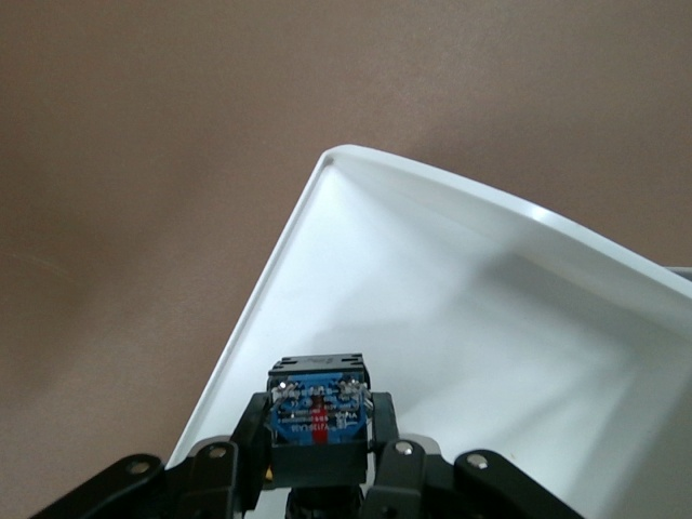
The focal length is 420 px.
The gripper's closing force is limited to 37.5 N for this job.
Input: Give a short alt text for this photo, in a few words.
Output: Black gripper above a white tray
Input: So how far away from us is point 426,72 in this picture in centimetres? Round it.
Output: Estimated at 26cm.
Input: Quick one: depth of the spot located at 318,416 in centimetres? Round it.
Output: Its depth is about 14cm.
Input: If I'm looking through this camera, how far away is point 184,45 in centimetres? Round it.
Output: I'd estimate 26cm.
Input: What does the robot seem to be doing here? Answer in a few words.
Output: Possibly reaching over a white container
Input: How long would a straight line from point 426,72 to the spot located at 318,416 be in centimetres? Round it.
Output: About 22cm apart.
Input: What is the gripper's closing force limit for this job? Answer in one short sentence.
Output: The closing force limit is 37.5 N.
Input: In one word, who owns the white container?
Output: Unknown
